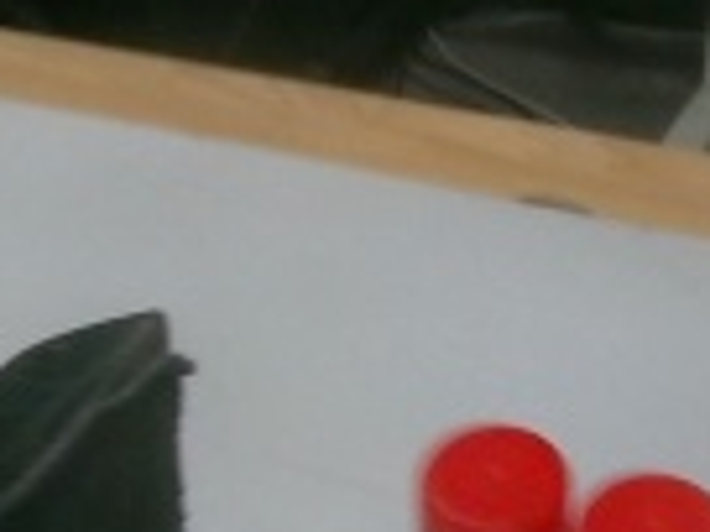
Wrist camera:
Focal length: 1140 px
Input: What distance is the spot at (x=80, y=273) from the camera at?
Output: Approximately 429 millimeters
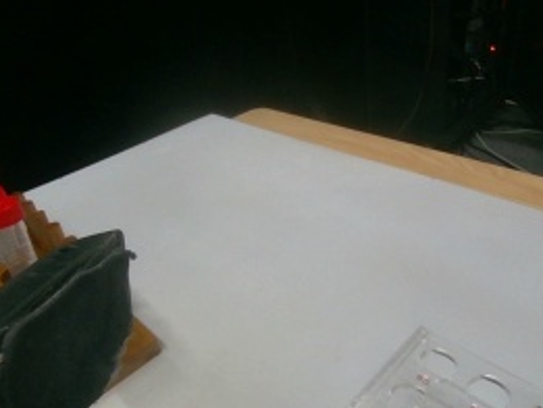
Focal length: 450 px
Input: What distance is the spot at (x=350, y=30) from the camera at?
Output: Approximately 1550 millimeters
